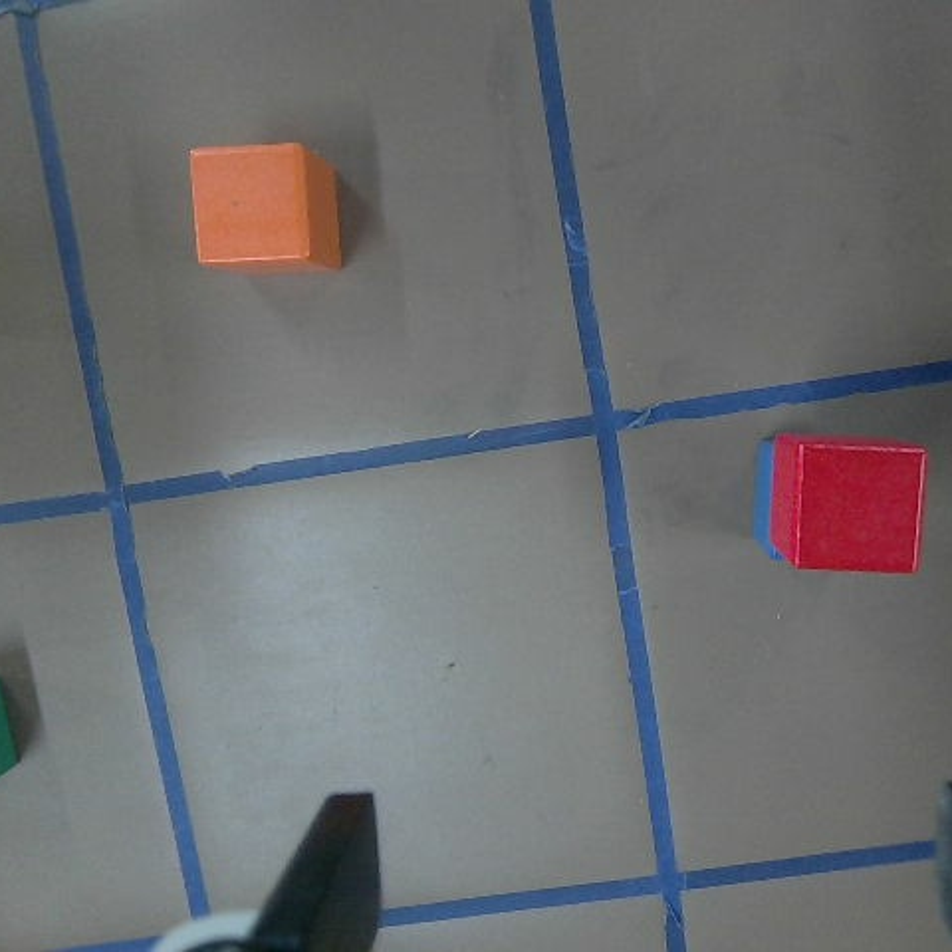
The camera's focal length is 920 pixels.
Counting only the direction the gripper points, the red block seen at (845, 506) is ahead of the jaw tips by 206 millimeters.
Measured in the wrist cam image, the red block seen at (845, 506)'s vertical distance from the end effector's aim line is 23 millimeters up.
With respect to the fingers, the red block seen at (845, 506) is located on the right.
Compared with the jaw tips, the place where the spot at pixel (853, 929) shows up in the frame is lower.
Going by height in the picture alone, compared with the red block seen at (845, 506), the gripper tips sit lower.
